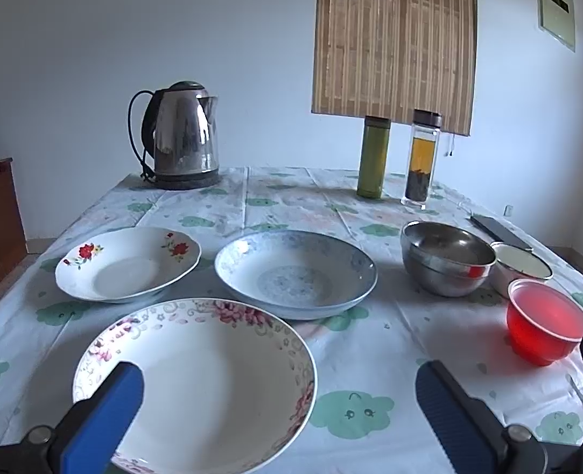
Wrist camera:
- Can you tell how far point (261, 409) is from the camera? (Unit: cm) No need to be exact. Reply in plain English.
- Point (261, 409) lies at roughly 21 cm from the camera.
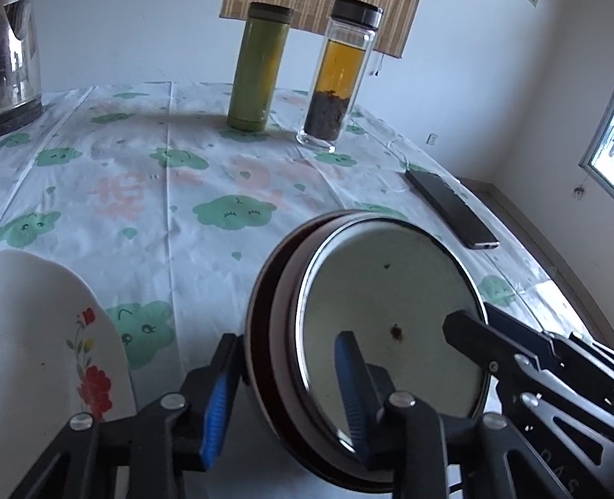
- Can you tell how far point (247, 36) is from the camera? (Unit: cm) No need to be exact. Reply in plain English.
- Point (247, 36) lies at roughly 34 cm from the camera.
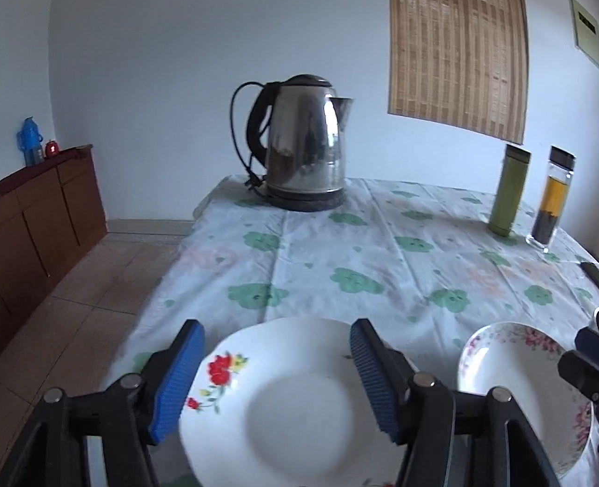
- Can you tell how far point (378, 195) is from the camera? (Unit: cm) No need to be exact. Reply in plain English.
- Point (378, 195) lies at roughly 61 cm from the camera.
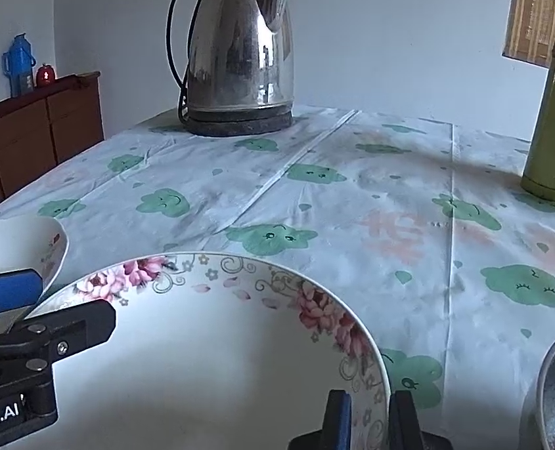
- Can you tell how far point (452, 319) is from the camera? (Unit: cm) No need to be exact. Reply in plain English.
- Point (452, 319) lies at roughly 21 cm from the camera.
